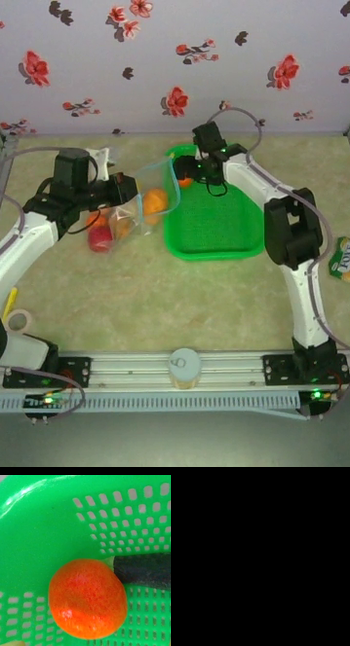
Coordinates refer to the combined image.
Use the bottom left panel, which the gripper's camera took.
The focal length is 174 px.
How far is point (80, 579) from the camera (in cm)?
11.6
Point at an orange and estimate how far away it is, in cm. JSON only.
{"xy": [87, 598], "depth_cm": 11.4}
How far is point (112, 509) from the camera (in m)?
0.10
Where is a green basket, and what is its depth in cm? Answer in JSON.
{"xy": [26, 521], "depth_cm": 10.0}
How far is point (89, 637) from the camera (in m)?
0.13
